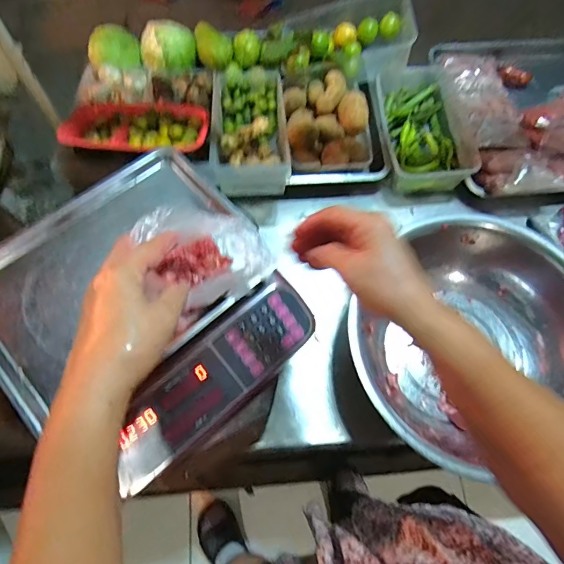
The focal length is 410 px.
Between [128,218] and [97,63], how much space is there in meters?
0.441

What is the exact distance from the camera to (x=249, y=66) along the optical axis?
2.719ft

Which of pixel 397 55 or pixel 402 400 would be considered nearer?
pixel 402 400

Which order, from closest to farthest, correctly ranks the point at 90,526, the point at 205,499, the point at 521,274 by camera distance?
the point at 90,526, the point at 521,274, the point at 205,499

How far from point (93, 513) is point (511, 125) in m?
0.881

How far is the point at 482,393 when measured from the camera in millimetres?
310

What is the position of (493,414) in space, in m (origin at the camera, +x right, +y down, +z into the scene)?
(0.161, 0.101, 0.309)

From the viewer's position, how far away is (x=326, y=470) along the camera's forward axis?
1161 millimetres

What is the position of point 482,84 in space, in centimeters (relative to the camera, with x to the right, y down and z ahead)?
(42.0, -41.4, 85.3)

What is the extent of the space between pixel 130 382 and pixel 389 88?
31.95 inches

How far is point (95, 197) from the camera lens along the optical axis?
533mm

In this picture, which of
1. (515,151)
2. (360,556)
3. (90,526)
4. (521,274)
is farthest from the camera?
(515,151)

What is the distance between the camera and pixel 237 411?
1.697 ft

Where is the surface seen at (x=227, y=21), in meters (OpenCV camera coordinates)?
(-0.263, -1.260, 1.967)

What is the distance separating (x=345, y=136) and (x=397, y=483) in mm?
922

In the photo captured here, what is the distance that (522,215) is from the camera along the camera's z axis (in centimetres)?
77.9

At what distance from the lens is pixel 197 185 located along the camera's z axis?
1.766 ft

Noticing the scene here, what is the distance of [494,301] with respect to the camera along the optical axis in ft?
2.244

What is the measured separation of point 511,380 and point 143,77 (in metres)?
0.810

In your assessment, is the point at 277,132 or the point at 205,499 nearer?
the point at 277,132

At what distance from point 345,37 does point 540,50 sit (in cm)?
48.8

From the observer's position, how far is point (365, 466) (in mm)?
1150

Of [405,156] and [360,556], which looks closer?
[360,556]
